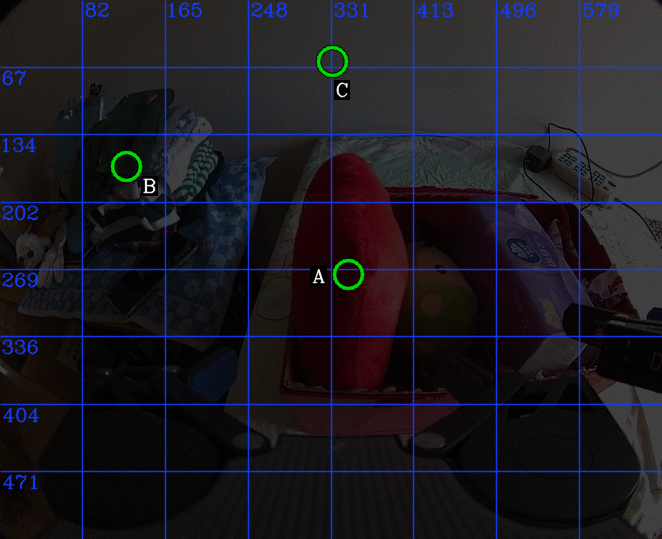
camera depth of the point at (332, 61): 48 centimetres
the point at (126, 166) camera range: 32 centimetres
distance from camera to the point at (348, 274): 14 centimetres
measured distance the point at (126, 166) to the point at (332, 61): 40 centimetres
